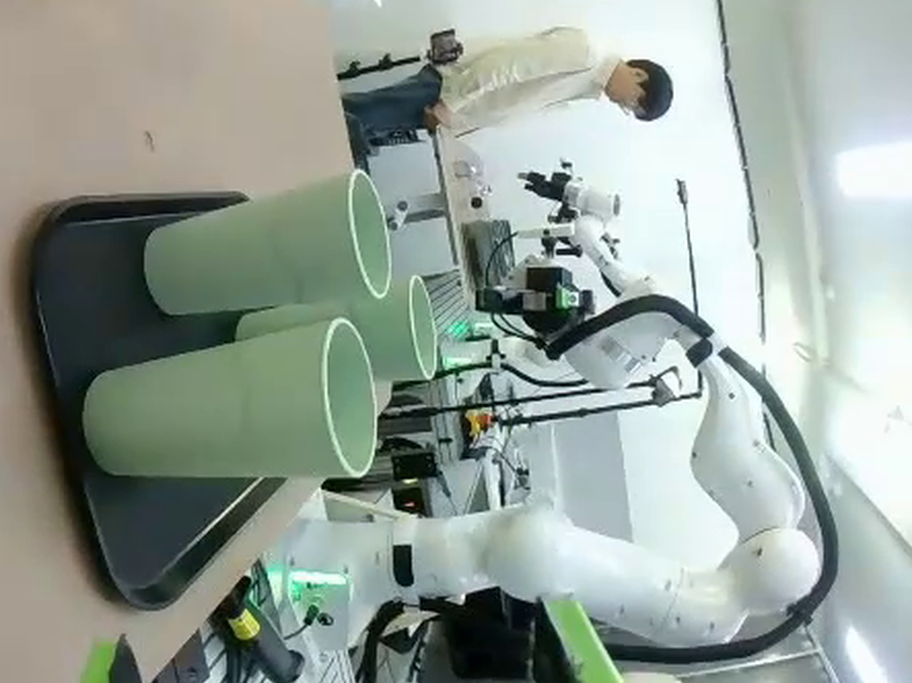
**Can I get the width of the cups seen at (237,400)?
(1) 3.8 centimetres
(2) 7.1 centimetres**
(2)

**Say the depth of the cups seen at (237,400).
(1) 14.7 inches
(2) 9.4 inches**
(1)

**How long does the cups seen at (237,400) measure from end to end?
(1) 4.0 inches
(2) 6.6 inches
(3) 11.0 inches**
(2)

